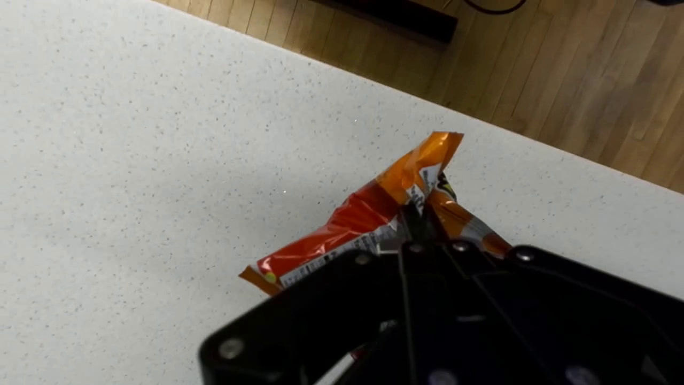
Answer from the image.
**How much distance separates the camera from the surface at (121, 107)?
[A] 18.4 centimeters
[B] 37.3 centimeters**
B

**How far off is the surface at (393, 51) from whoever took this picture?
[A] 469.3 centimeters
[B] 121.3 centimeters
[C] 238.6 centimeters**
B

**closest to cam between the surface at (644, 83) and the surface at (180, 243)?
[A] the surface at (644, 83)
[B] the surface at (180, 243)**
B

